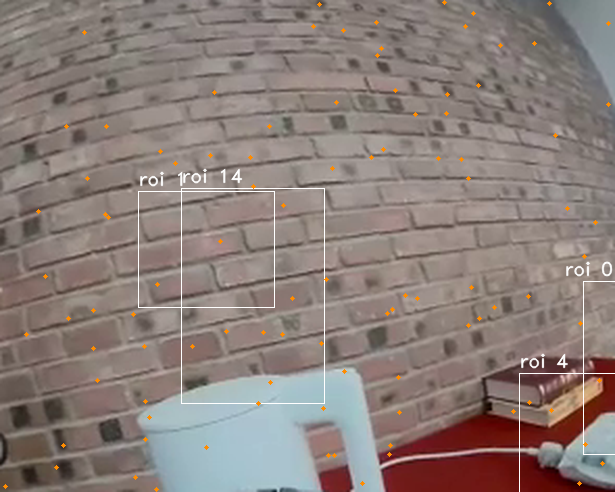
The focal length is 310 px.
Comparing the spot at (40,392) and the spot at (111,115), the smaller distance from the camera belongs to the spot at (40,392).
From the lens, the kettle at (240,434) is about 7.2 inches away.
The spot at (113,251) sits 20.5 inches from the camera.
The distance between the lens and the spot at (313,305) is 23.0 inches.
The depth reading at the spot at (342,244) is 25.0 inches.
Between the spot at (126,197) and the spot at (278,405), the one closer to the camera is the spot at (278,405).
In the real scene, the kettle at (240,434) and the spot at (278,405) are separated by 1.4 inches, point to point.
